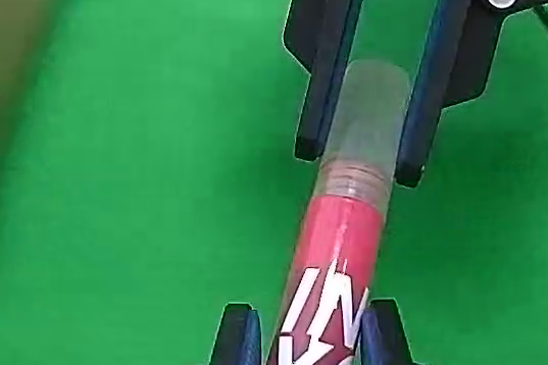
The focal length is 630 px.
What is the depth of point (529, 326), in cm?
19.6
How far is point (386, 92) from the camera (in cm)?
16.4
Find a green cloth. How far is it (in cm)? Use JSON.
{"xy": [144, 92], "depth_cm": 24.9}
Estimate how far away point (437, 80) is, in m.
0.141
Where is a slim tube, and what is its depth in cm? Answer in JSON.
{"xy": [333, 255], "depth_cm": 13.6}
